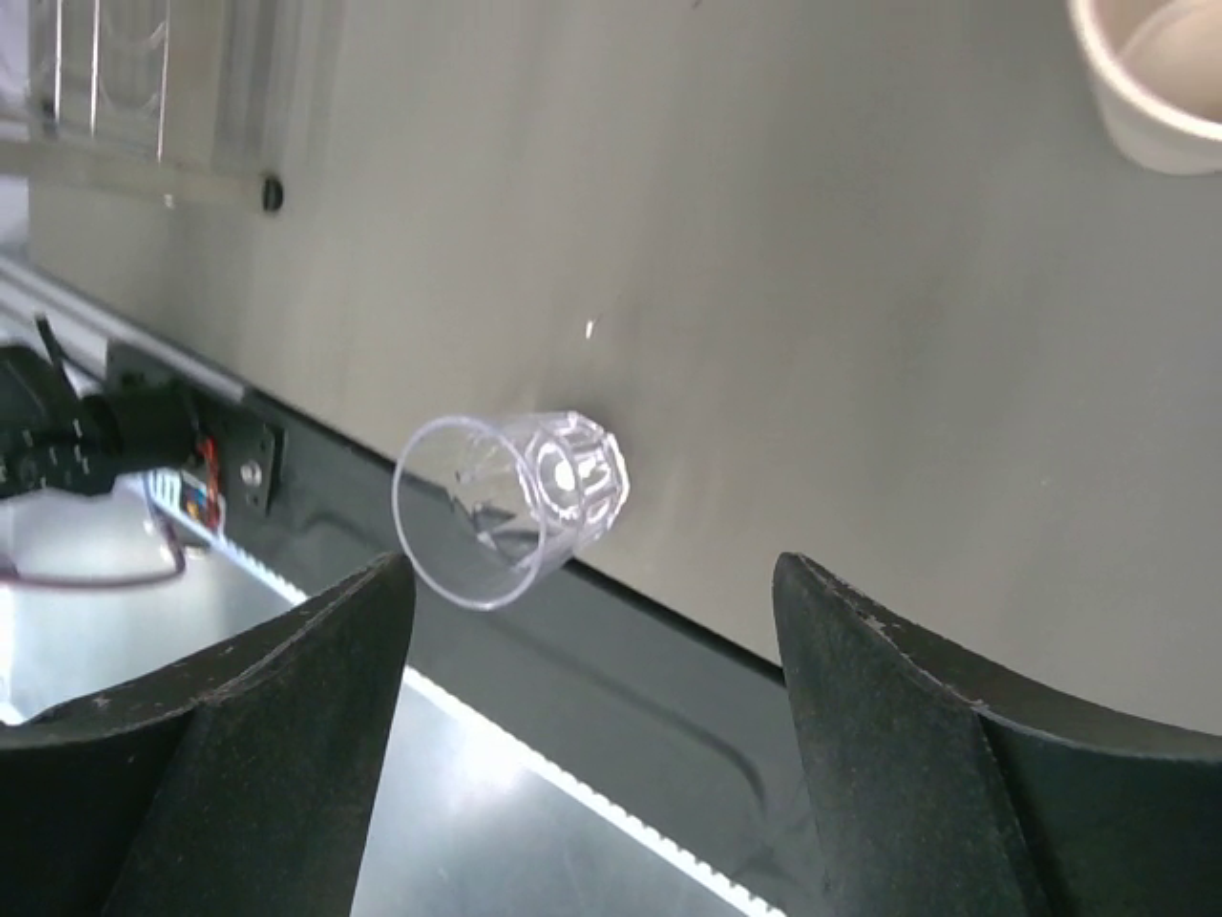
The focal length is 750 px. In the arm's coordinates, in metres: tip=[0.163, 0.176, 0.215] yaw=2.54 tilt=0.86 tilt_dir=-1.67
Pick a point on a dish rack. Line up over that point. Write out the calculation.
Dish rack: pixel (193, 65)
Spot straight below the gripper: (827, 450)
Offset right in the image ≈ -0.325 m
Offset up in the image ≈ 0.191 m
Image right, in the arm's axes = (cos(yaw), sin(yaw)) = (cos(2.54), sin(2.54)) = (-0.824, 0.566)
Image up, in the arm's axes = (-sin(yaw), cos(yaw)) = (-0.566, -0.824)
Move = offset right · image right + offset up · image up = -0.325 · (-0.824, 0.566) + 0.191 · (-0.566, -0.824) = (0.160, -0.341) m
Target = tip + move = (0.163, 0.176) + (0.160, -0.341) = (0.323, -0.165) m
Length of the move = √(0.160² + (-0.341)²) = 0.377 m
Lined up before the move (within 0.02 m)? 0.377 ≥ 0.02, so no
